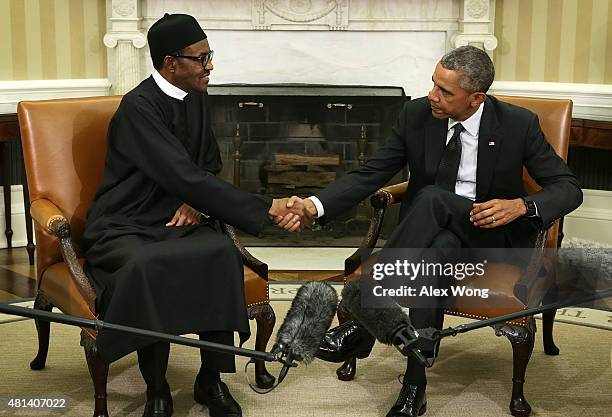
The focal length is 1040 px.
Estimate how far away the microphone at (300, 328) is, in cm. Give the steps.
Opposite edges: (326, 282), (286, 366)
Physical size across the view ≈ 26.1 cm
Size in pixels = √((326 - 286)² + (366 - 282)²) = 93 px
Depth = focal length × physical size / size in pixels = 1040 × 26.1 / 93 = 291.9 cm
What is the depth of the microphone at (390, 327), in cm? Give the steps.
Opposite edges: (341, 302), (429, 362)
Physical size across the view ≈ 31.9 cm
Size in pixels = √((429 - 341)² + (362 - 302)²) = 107 px
Depth = focal length × physical size / size in pixels = 1040 × 31.9 / 107 = 310.1 cm
